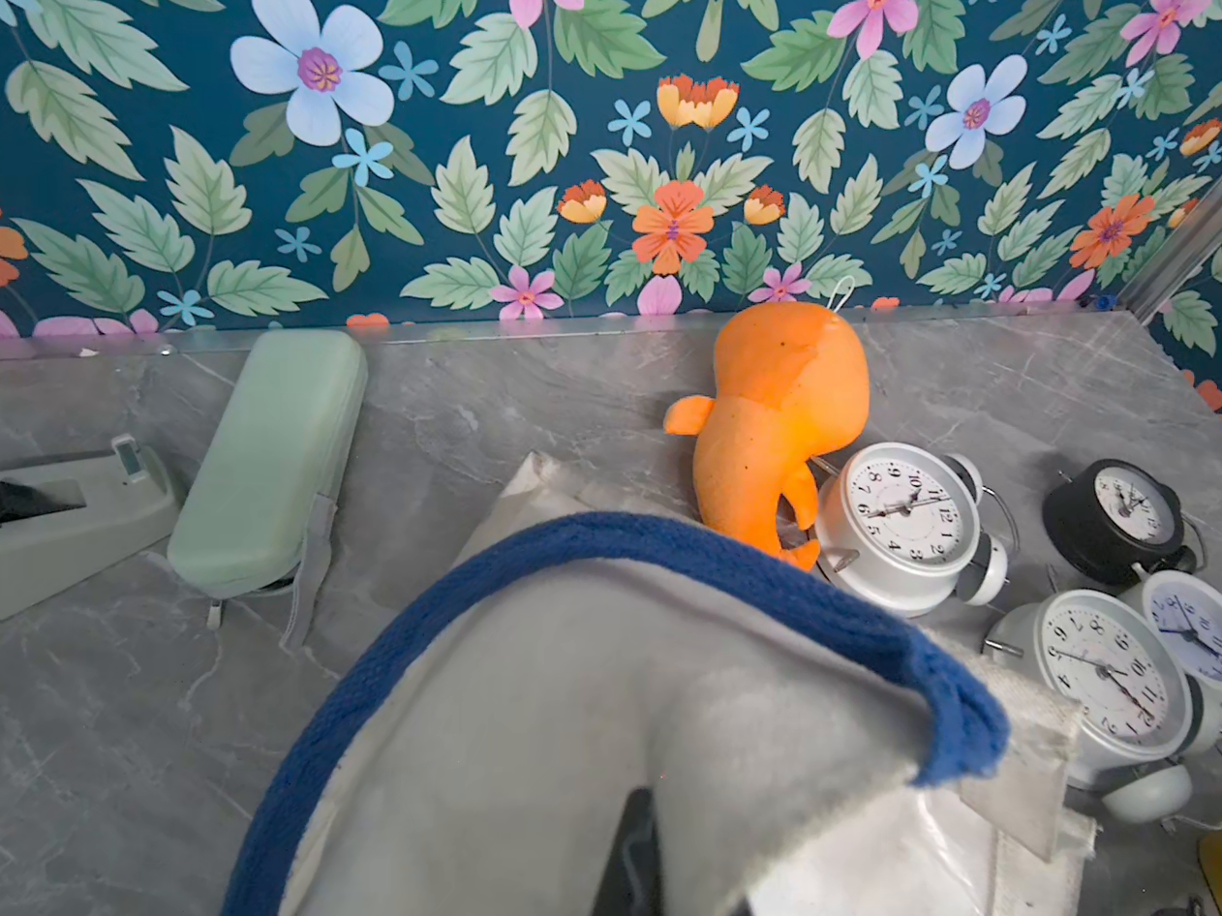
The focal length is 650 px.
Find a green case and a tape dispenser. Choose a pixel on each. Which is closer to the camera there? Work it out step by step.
Green case: at (266, 458), depth ~ 39.3 cm
Tape dispenser: at (16, 519), depth ~ 34.9 cm
Compare the depths: 34.9 < 39.3
Closer to the camera: tape dispenser
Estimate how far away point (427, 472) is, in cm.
45.8
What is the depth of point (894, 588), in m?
0.433
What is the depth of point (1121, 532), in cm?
48.1
